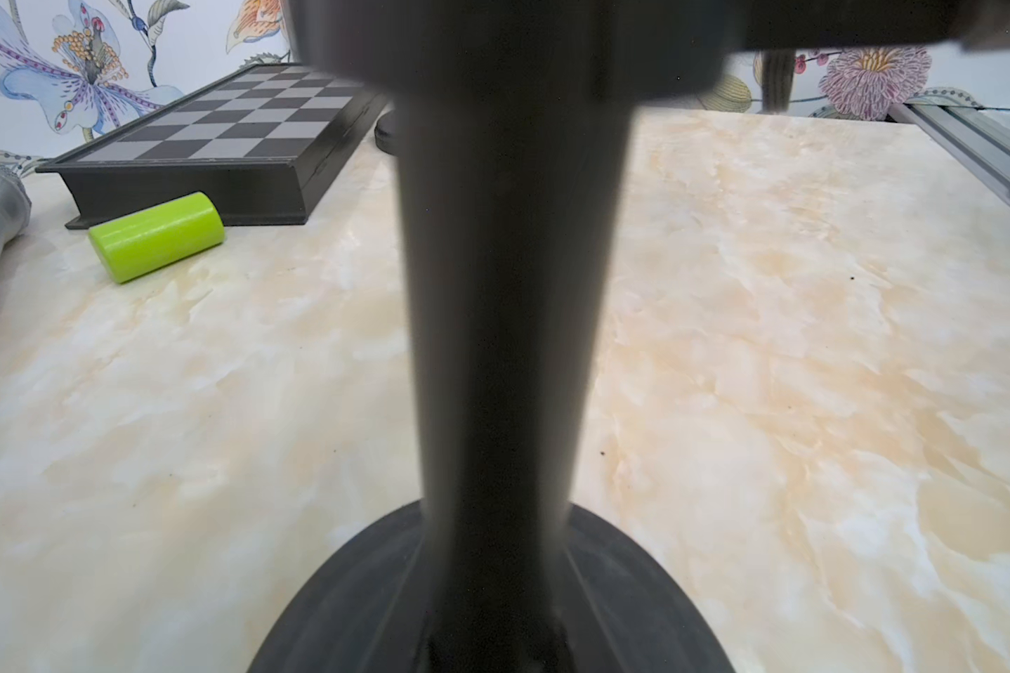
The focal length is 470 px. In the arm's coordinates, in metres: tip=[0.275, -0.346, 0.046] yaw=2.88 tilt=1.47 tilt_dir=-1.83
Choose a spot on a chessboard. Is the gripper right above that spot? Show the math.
Chessboard: at (258, 140)
Going straight down, the gripper lands at: (498, 660)
Error right in the picture ≈ -0.164 m
Error up in the picture ≈ 0.278 m
Picture right, in the arm's axes = (cos(yaw), sin(yaw)) = (cos(2.88), sin(2.88)) = (-0.966, 0.259)
Picture up, in the arm's axes = (-sin(yaw), cos(yaw)) = (-0.259, -0.966)
Move = error right × picture right + error up × picture up = -0.164 × (-0.966, 0.259) + 0.278 × (-0.259, -0.966) = (0.086, -0.311) m
Goal = tip + move = (0.275, -0.346) + (0.086, -0.311) = (0.361, -0.657) m
Distance to move = √(0.086² + (-0.311)²) = 0.323 m
Lined up (within 0.02 m)? 0.323 ≥ 0.02, so no
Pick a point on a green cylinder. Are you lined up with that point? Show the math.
Green cylinder: at (168, 232)
Going straight down, the gripper lands at: (498, 660)
Error right in the picture ≈ -0.181 m
Error up in the picture ≈ 0.184 m
Picture right, in the arm's axes = (cos(yaw), sin(yaw)) = (cos(2.88), sin(2.88)) = (-0.966, 0.259)
Picture up, in the arm's axes = (-sin(yaw), cos(yaw)) = (-0.259, -0.966)
Move = error right × picture right + error up × picture up = -0.181 × (-0.966, 0.259) + 0.184 × (-0.259, -0.966) = (0.127, -0.225) m
Goal = tip + move = (0.275, -0.346) + (0.127, -0.225) = (0.402, -0.571) m
Distance to move = √(0.127² + (-0.225)²) = 0.258 m
Lined up (within 0.02 m)? 0.258 ≥ 0.02, so no
